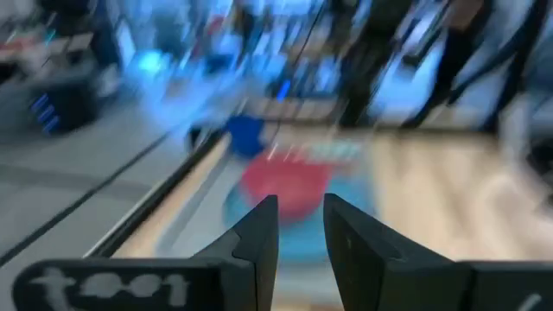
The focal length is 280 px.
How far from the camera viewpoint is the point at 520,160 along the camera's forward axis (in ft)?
2.100

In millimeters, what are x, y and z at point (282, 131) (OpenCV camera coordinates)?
(11, -78, 817)

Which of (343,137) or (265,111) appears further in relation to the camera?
(265,111)

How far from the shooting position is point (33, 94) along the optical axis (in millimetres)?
2764

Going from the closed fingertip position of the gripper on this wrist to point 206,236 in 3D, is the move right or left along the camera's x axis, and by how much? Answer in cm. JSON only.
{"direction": "left", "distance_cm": 13.1}

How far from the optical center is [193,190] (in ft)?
1.927

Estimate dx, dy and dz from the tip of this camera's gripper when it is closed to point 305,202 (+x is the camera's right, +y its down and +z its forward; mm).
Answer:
(33, 51, 334)

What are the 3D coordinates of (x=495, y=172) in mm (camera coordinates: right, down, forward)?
(472, 30, 602)

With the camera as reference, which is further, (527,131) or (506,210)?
(527,131)

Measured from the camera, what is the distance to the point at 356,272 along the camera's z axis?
0.076 m

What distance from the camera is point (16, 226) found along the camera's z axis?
5.656 ft

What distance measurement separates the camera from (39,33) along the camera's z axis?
299.6cm

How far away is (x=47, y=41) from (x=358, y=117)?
3772mm

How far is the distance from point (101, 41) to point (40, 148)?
1.906 metres

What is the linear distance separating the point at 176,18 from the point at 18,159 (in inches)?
105.18

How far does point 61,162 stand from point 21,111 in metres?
1.450

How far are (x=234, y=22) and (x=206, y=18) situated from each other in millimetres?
409

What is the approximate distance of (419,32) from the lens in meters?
0.493

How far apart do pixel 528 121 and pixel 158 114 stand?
3.314 metres

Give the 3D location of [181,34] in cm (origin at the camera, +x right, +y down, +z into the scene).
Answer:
(-141.9, -182.7, 408.9)

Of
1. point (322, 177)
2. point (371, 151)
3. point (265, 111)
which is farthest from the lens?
point (265, 111)

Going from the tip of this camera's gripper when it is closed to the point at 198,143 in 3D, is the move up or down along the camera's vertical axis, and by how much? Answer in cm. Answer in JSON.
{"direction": "up", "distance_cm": 5.9}

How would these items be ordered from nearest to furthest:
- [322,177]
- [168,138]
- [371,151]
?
[322,177], [371,151], [168,138]

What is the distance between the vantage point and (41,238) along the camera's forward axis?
5.330 ft

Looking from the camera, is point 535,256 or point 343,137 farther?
point 343,137

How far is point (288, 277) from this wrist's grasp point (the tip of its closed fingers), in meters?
0.323

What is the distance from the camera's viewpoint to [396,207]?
1.695ft
